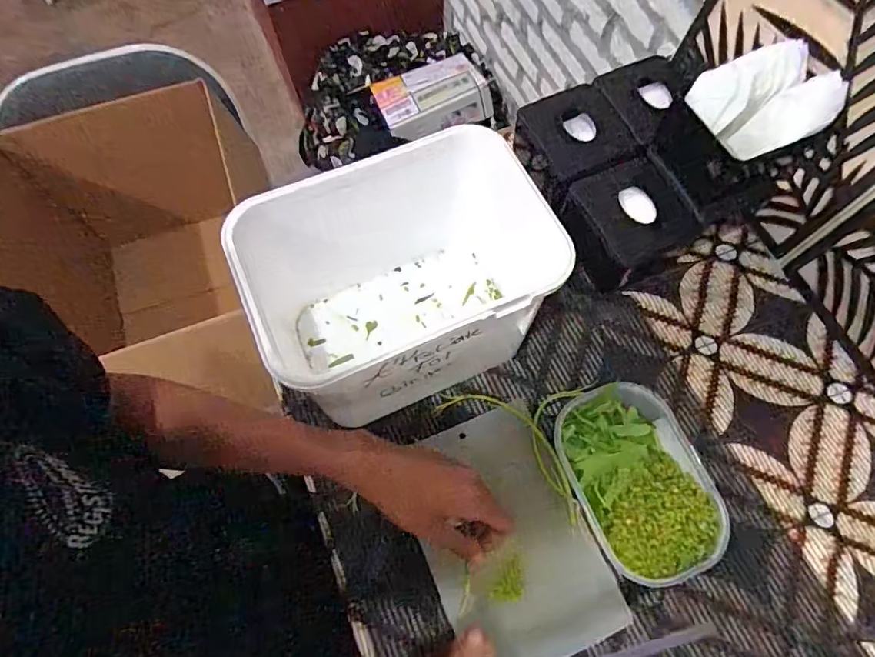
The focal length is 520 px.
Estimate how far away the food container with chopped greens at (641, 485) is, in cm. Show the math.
Edges: (591, 389), (689, 579)
Real size ≈ 22.5 cm
Apparent size = √((689 − 591)² + (579 − 389)²) = 214 px
Distance from the camera = focal length × real size ÷ apparent size = 520 × 22.5 ÷ 214 = 54.7 cm
